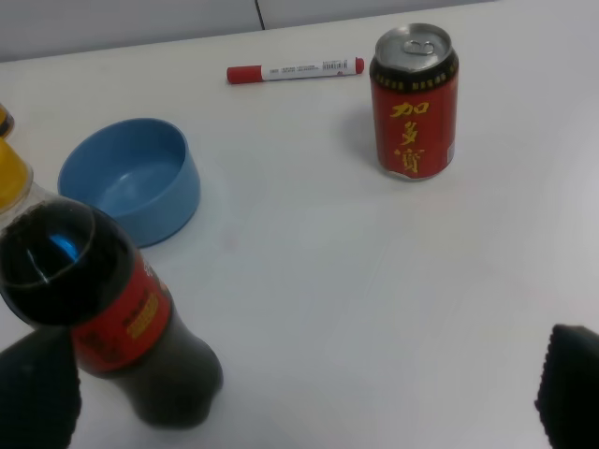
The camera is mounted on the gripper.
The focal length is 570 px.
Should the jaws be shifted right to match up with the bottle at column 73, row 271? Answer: no
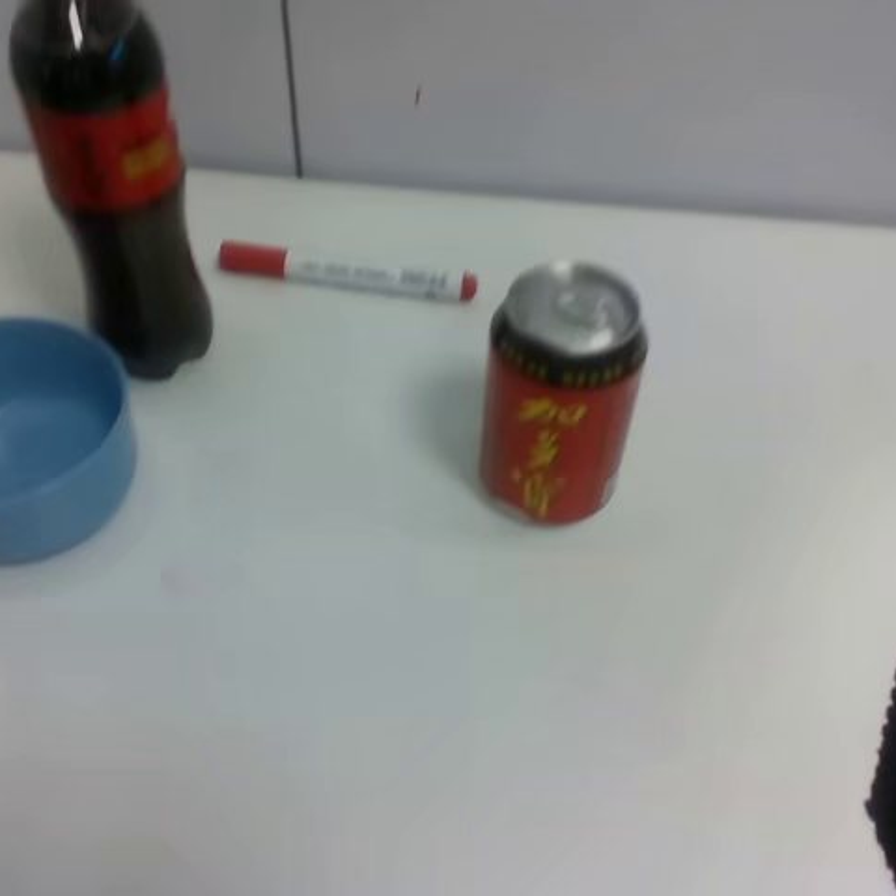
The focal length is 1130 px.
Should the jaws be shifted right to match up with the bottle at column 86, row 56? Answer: no
